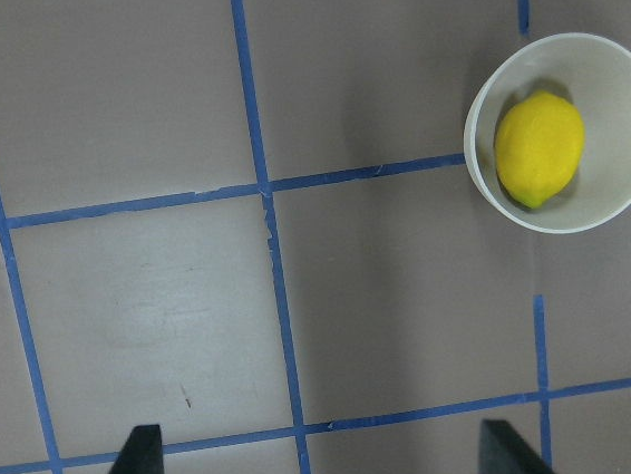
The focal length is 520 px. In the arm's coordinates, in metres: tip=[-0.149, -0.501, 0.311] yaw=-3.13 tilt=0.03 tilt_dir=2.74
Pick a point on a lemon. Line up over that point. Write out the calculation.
Lemon: pixel (540, 133)
Spot straight below the gripper: (284, 266)
Offset right in the image ~ 0.201 m
Offset up in the image ~ 0.111 m
Image right, in the arm's axes = (cos(yaw), sin(yaw)) = (cos(-3.13), sin(-3.13)) = (-1.000, -0.012)
Image up, in the arm's axes = (-sin(yaw), cos(yaw)) = (0.012, -1.000)
Move = offset right * image right + offset up * image up = 0.201 * (-1.000, -0.012) + 0.111 * (0.012, -1.000) = (-0.200, -0.113) m
Target = tip + move = (-0.149, -0.501) + (-0.200, -0.113) = (-0.349, -0.614) m
Distance to move = sqrt((-0.200)**2 + (-0.113)**2) = 0.230 m
Lined up already (within 0.02 m)? 0.230 >= 0.02, so no
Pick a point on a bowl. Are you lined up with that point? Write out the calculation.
Bowl: pixel (582, 67)
Spot straight below the gripper: (284, 266)
Offset right in the image ~ 0.245 m
Offset up in the image ~ 0.165 m
Image right, in the arm's axes = (cos(yaw), sin(yaw)) = (cos(-3.13), sin(-3.13)) = (-1.000, -0.012)
Image up, in the arm's axes = (-sin(yaw), cos(yaw)) = (0.012, -1.000)
Move = offset right * image right + offset up * image up = 0.245 * (-1.000, -0.012) + 0.165 * (0.012, -1.000) = (-0.243, -0.168) m
Target = tip + move = (-0.149, -0.501) + (-0.243, -0.168) = (-0.392, -0.669) m
Distance to move = sqrt((-0.243)**2 + (-0.168)**2) = 0.295 m
Lined up (within 0.02 m)? 0.295 >= 0.02, so no
